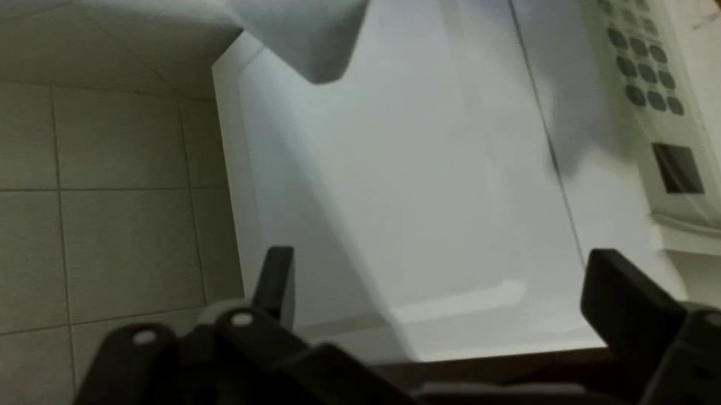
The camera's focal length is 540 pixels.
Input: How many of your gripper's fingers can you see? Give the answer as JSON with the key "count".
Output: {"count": 2}
Input: Estimate how far point (x=450, y=84) lies from the spot at (x=420, y=184) in the physical scene. (in inches) Leave out the unit.
Output: 1.9
Input: How much more depth does the spot at (x=420, y=184) have than point (x=628, y=197)? (in inches) Leave out the unit.
Output: 2.9
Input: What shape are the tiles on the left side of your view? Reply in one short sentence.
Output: The tiles are square or rectangular.
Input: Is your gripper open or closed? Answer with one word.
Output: Open
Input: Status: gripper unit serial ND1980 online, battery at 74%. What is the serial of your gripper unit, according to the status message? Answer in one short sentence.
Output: The gripper unit's serial is ND1980.
